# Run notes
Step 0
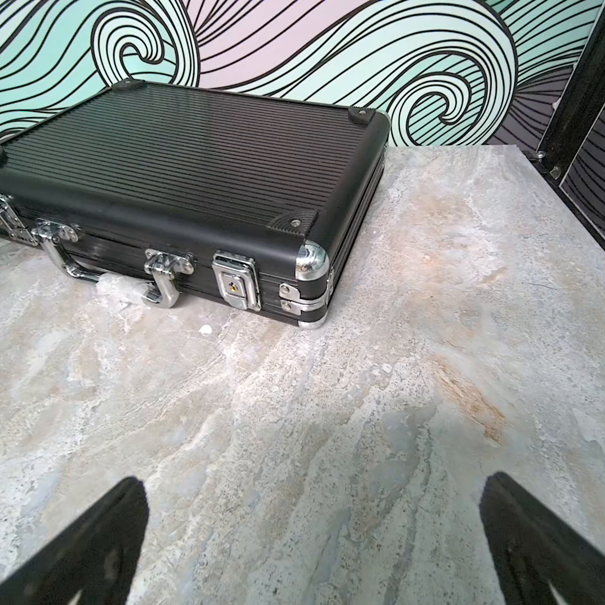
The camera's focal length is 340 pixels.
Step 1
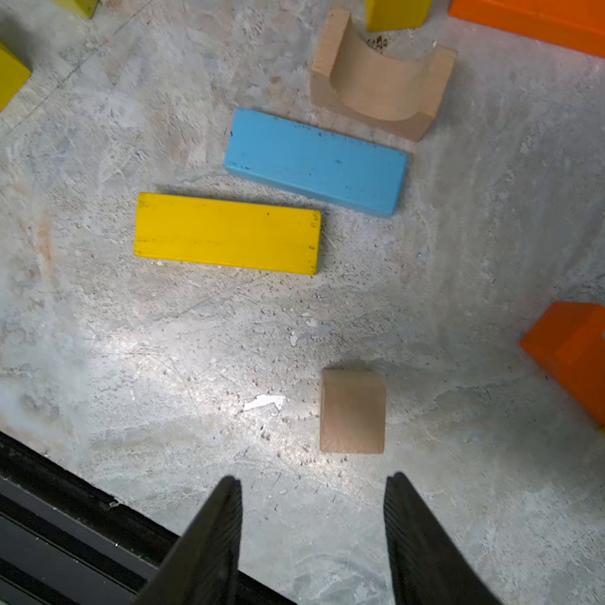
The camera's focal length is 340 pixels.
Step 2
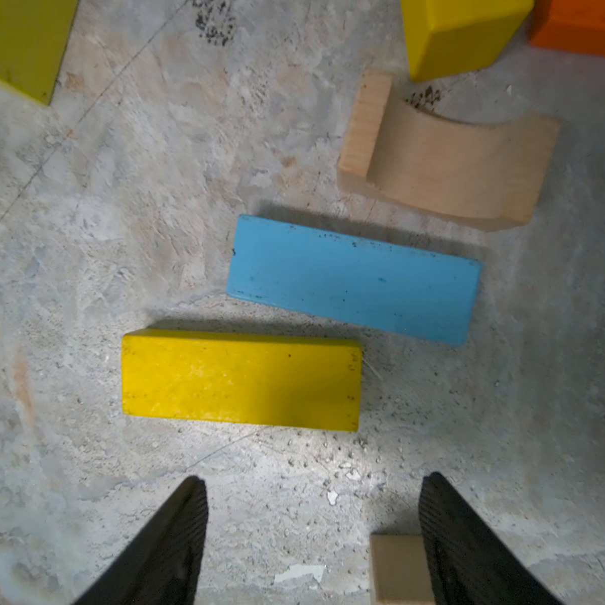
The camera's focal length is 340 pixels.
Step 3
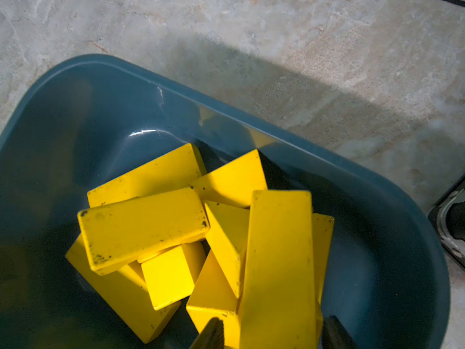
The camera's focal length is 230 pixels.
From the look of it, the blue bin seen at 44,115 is 139mm from the camera.
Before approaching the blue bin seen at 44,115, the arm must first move 138mm to the left and 69mm up.
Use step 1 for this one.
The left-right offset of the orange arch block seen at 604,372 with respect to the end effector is 144mm to the right.
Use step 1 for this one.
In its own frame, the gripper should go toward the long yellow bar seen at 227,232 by 38mm to the left and 40mm up.
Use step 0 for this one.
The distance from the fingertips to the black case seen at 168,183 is 216mm.
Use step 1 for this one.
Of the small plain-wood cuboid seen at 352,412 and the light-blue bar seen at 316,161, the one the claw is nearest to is the small plain-wood cuboid.
